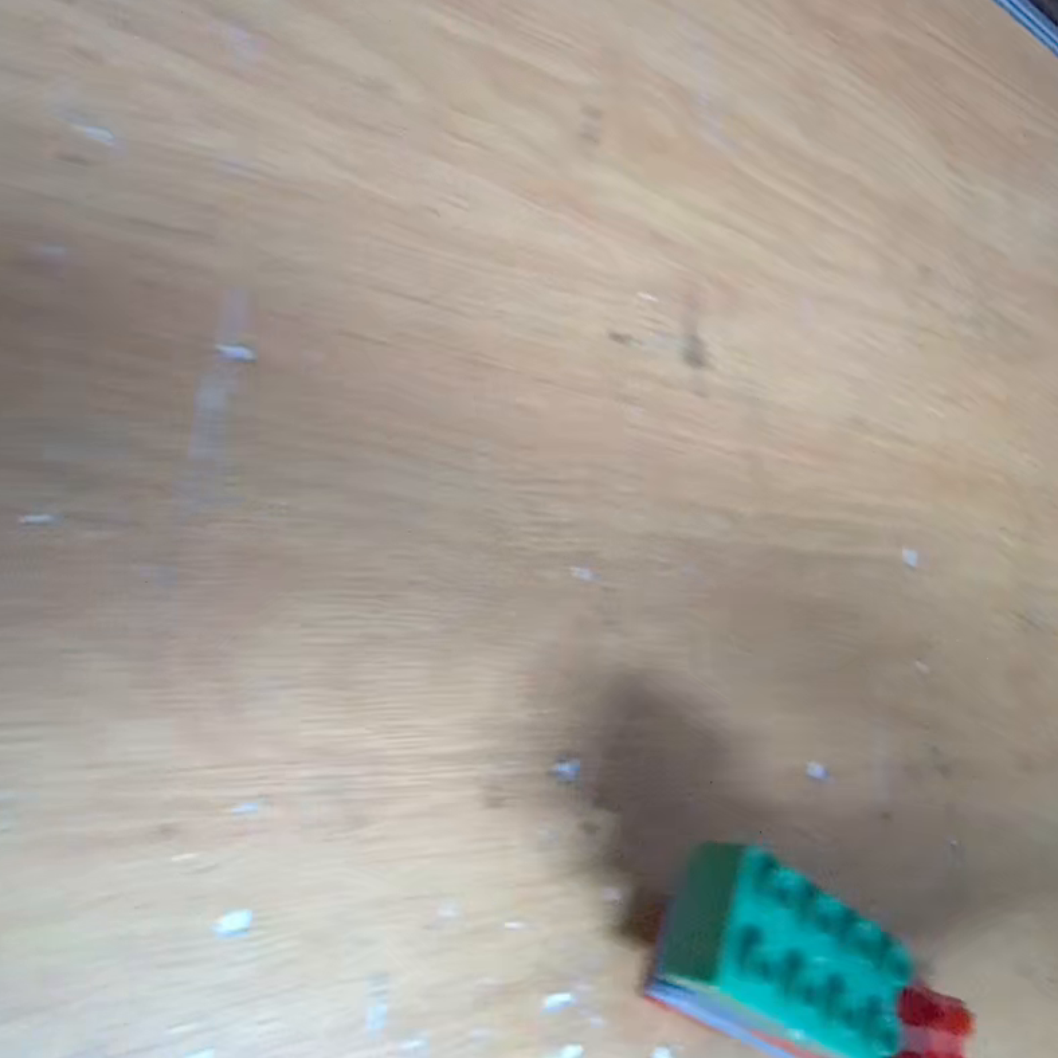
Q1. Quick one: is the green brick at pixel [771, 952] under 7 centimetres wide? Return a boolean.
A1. true

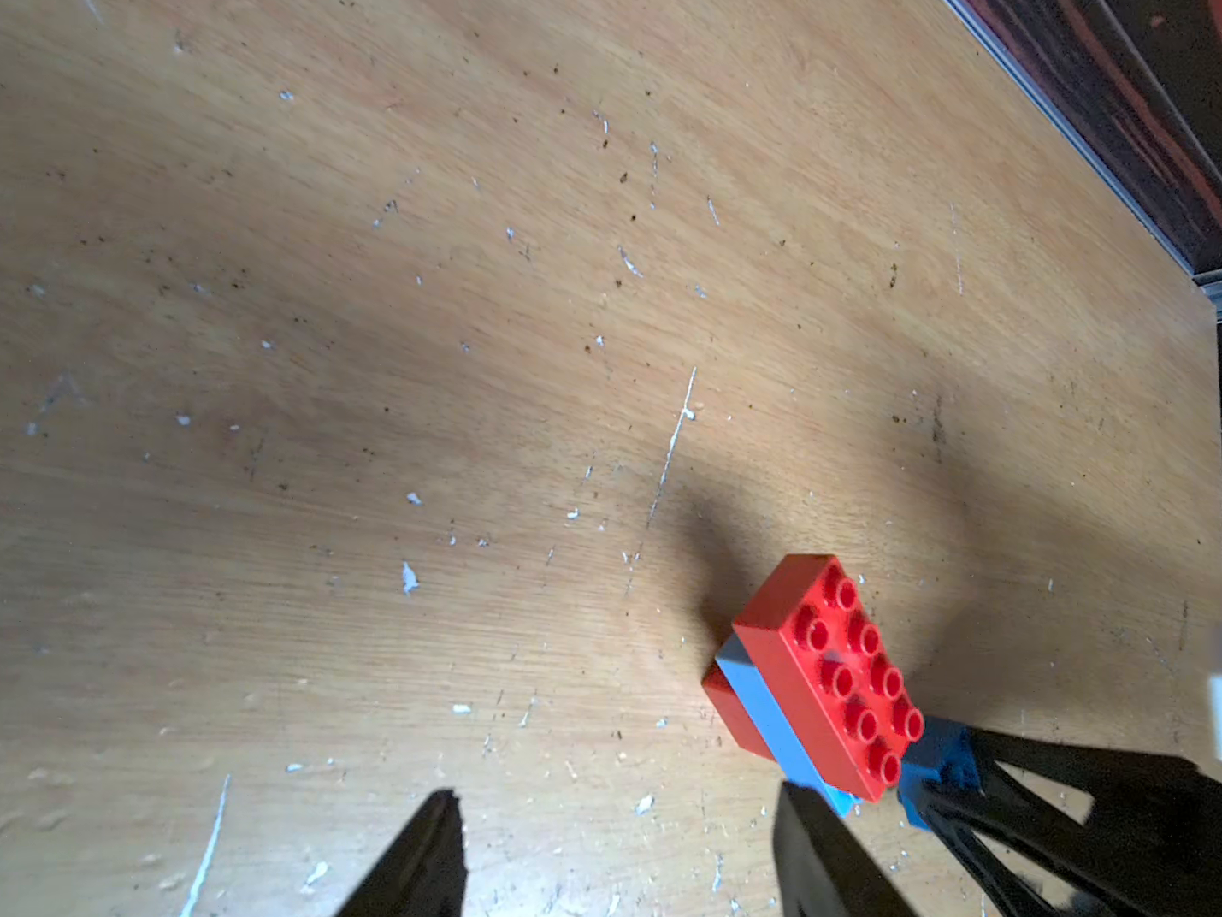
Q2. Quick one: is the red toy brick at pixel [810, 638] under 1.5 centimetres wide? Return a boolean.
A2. false

